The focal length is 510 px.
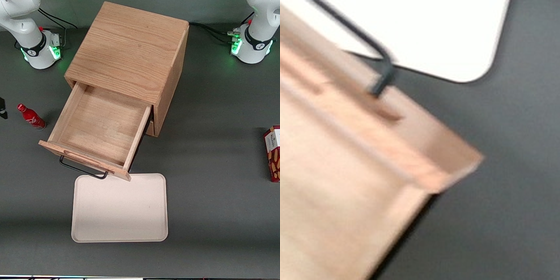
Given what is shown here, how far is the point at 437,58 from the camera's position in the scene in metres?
0.601

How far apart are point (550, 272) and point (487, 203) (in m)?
0.115

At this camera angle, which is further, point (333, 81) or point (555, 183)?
point (555, 183)

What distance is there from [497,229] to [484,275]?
61 mm

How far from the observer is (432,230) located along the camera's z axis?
24.62 inches

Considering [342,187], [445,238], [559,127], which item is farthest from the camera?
[445,238]

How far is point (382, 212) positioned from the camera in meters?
0.412

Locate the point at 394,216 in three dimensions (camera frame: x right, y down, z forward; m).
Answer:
(-0.016, 0.051, 0.342)

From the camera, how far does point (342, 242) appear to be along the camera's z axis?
16.69 inches

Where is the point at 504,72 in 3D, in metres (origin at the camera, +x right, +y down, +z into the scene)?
(0.099, -0.078, 0.584)

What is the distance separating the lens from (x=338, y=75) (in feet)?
1.137

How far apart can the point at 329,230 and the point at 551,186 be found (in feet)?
0.907

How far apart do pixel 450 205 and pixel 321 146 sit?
23.7 centimetres

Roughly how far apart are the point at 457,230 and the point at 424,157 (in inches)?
12.98

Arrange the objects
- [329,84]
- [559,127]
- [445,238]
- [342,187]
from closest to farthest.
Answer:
[329,84] → [342,187] → [559,127] → [445,238]

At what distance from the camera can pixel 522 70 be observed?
1.896 ft

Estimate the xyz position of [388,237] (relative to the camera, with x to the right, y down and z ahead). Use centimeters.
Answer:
(-2.1, 6.6, 34.4)

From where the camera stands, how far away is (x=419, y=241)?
0.631m

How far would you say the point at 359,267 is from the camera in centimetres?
36.6

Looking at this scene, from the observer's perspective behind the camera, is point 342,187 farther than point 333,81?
Yes

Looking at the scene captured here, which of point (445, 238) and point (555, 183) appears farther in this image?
point (445, 238)

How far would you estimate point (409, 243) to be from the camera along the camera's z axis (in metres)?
0.635
